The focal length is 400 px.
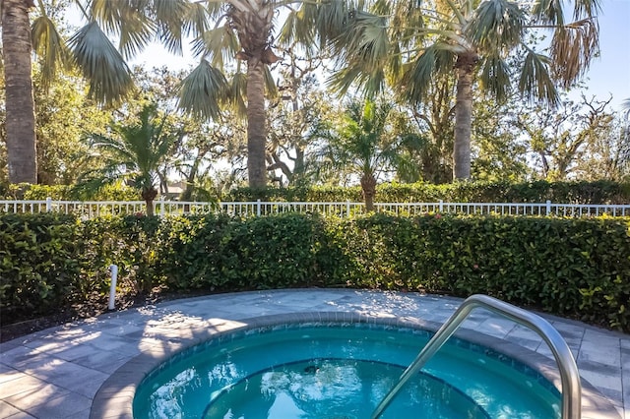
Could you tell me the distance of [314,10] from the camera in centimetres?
990

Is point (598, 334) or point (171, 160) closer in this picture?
point (598, 334)

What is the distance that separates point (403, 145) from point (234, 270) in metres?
4.81

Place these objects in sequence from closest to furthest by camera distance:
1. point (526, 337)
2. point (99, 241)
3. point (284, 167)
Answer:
1. point (526, 337)
2. point (99, 241)
3. point (284, 167)

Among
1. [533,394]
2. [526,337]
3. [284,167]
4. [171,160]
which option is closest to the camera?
[533,394]

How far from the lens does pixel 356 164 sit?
351 inches

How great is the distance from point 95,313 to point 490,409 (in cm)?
432

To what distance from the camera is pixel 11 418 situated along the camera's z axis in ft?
7.87

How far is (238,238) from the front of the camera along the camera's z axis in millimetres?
6043

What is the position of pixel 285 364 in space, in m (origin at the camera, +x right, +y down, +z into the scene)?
(-0.29, 1.54, 3.97)

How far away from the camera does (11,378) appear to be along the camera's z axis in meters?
2.97

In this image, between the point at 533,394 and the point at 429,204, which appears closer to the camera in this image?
the point at 533,394

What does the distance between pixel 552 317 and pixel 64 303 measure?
19.3 ft

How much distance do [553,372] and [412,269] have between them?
302 cm

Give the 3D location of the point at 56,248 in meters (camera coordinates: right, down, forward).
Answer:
(-2.94, 0.44, 4.55)

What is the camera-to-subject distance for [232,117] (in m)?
18.3

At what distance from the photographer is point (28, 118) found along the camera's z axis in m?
7.67

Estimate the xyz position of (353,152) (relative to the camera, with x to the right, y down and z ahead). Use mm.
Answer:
(843, -1227, 8688)

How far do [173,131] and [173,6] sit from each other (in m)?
2.91

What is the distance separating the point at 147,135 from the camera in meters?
6.17

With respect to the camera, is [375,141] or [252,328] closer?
[252,328]

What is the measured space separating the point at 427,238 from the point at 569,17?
7.03 m

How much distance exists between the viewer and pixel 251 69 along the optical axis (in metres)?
9.94
